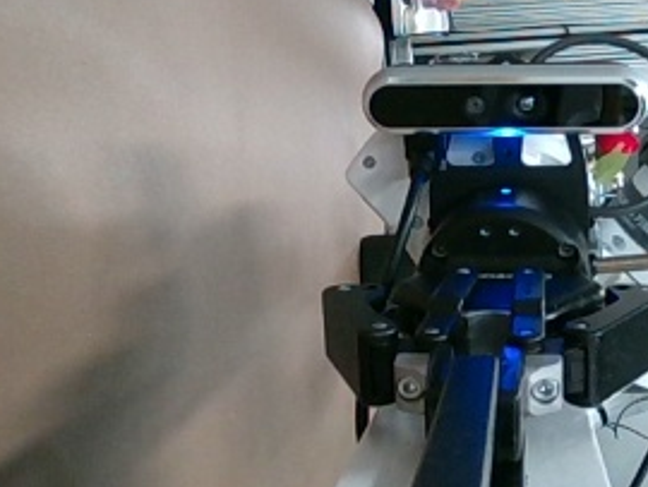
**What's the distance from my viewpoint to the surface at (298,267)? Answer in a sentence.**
The distance between the lens and the surface at (298,267) is 84.9 cm.

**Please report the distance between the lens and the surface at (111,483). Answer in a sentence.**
The picture puts the surface at (111,483) at a depth of 44.8 cm.

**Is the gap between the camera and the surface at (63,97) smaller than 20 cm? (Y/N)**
N.

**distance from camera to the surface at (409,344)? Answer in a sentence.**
In camera coordinates, the surface at (409,344) has a depth of 28.7 cm.

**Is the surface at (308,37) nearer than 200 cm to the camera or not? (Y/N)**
Y.

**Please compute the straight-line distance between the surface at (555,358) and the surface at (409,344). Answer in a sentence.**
Going straight from the surface at (555,358) to the surface at (409,344) covers 4.5 cm.

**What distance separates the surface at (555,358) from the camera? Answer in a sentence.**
The distance between the lens and the surface at (555,358) is 28.0 cm.

